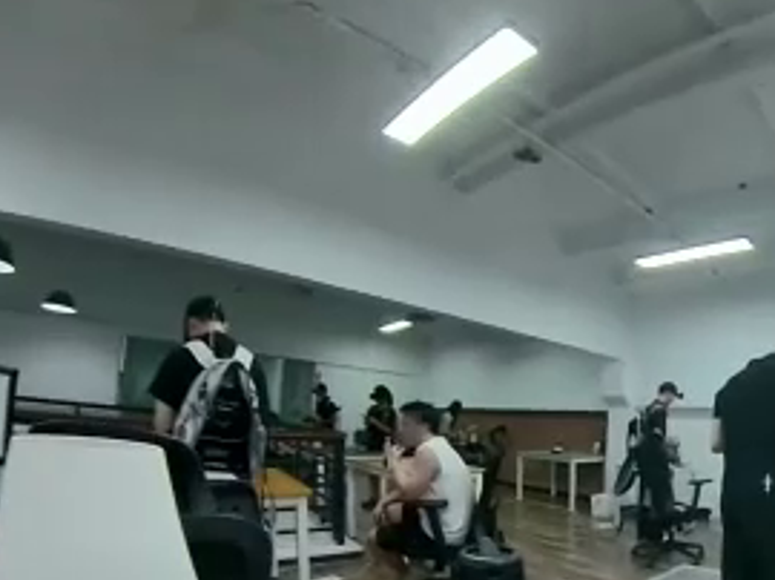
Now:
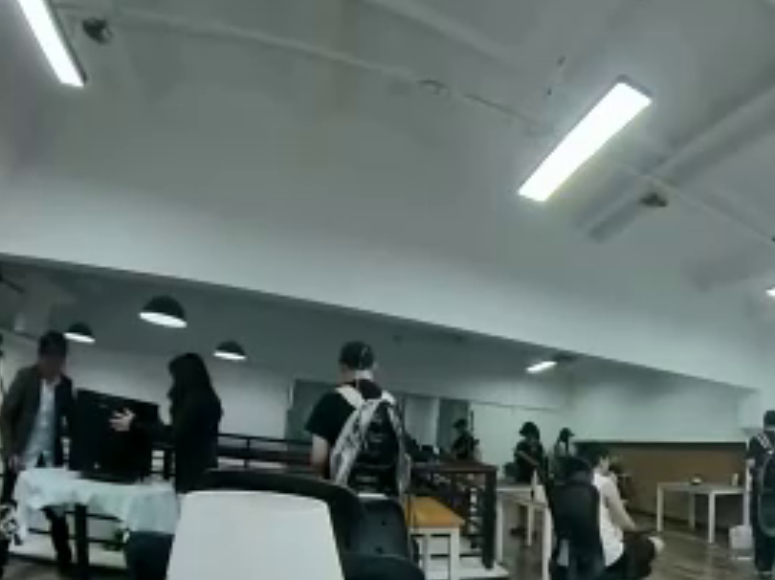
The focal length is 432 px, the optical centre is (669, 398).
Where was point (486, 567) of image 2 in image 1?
[338, 542]
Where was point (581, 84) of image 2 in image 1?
[465, 25]
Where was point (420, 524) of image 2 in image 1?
[266, 496]
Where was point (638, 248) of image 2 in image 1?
[506, 205]
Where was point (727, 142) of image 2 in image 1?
[610, 105]
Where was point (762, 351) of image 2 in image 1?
[626, 321]
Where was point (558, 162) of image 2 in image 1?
[430, 103]
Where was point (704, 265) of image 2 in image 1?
[574, 229]
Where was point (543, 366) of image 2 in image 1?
[399, 325]
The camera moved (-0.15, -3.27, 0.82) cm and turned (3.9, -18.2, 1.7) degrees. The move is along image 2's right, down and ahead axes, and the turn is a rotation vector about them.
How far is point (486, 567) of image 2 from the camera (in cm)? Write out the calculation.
In image 1: (338, 542)
Lens distortion: too large to triangulate
Estimated depth ≈ 356.4 cm
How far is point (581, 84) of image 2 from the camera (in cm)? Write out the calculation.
In image 1: (465, 25)
Lens distortion: too large to triangulate
Estimated depth ≈ 261.9 cm
